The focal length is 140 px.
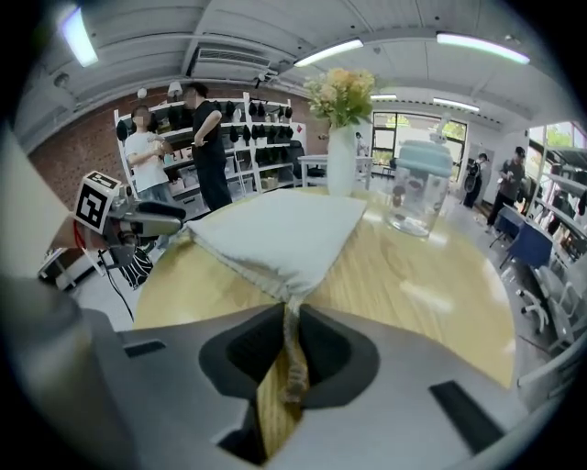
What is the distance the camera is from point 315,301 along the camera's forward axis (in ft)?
0.424

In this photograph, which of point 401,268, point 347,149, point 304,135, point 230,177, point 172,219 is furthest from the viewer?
point 304,135

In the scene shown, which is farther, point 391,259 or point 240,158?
point 240,158

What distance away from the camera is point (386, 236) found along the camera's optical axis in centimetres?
19.9

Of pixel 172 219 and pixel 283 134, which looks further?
pixel 283 134

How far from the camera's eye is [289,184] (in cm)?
312.7

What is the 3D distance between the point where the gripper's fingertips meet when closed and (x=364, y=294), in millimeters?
77

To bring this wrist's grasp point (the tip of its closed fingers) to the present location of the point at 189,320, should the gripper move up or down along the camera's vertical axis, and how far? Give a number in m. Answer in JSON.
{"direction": "down", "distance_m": 0.032}

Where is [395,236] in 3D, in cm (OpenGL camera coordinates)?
(16.2, -0.1, -19.7)

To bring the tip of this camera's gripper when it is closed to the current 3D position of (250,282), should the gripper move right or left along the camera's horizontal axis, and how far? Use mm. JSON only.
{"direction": "left", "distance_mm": 44}

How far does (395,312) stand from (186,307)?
0.213 m

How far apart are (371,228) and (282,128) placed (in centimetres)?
313.3

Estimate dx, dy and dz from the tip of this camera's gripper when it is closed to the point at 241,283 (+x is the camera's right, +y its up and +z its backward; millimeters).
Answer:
(-55, 0, -39)

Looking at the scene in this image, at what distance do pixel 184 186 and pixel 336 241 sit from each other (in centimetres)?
238.5

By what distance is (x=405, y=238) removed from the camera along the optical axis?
0.628 ft

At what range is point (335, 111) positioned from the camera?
220mm

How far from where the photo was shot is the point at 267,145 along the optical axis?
2.369 m

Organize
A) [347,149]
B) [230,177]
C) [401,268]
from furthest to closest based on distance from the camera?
1. [230,177]
2. [347,149]
3. [401,268]

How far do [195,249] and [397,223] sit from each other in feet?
1.118

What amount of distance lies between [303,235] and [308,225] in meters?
0.025

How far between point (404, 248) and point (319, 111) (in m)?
0.316

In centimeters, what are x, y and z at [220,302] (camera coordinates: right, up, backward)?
(-7.8, -6.9, -12.4)

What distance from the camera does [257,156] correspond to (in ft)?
7.620

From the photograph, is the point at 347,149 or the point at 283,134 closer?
the point at 347,149

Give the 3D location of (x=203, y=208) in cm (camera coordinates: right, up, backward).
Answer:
(-149.6, 43.2, -195.2)

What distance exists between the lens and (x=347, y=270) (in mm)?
153

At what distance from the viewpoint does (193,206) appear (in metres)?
1.814
